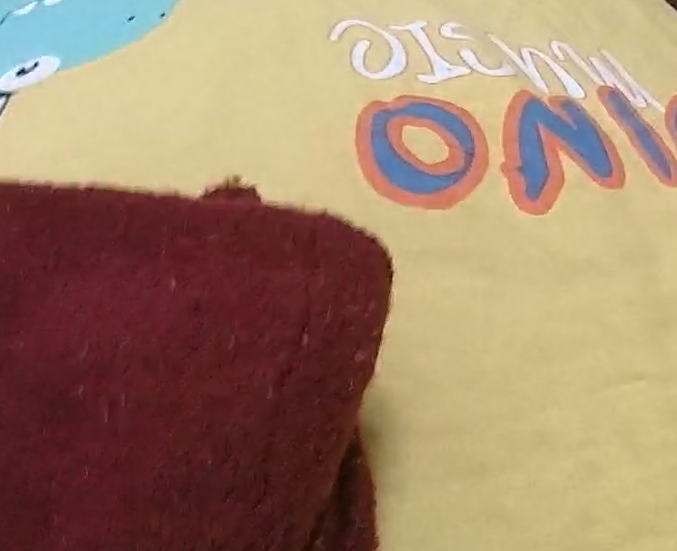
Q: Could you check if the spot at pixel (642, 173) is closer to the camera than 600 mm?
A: Yes
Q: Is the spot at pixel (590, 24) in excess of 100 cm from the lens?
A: No
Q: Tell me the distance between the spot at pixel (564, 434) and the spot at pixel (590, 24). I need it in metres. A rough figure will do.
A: 0.51
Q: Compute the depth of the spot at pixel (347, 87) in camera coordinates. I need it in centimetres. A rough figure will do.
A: 38
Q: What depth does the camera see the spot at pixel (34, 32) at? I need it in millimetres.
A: 538
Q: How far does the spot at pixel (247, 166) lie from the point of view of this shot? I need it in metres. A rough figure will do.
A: 0.32
